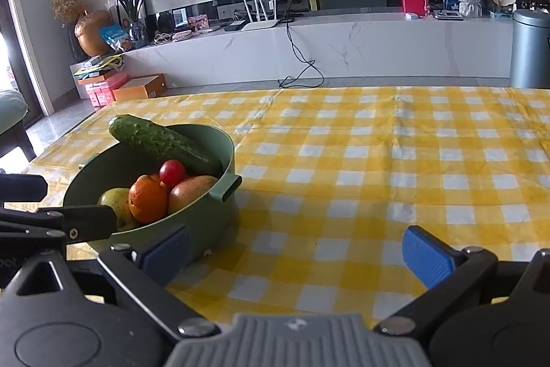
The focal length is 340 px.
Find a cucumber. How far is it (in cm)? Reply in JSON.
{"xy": [157, 141], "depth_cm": 35.4}
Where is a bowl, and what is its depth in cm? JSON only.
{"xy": [119, 165], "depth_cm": 38.3}
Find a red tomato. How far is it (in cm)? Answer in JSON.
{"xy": [172, 171], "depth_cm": 33.1}
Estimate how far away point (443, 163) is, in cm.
39.1
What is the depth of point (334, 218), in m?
0.34
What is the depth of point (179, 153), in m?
0.35
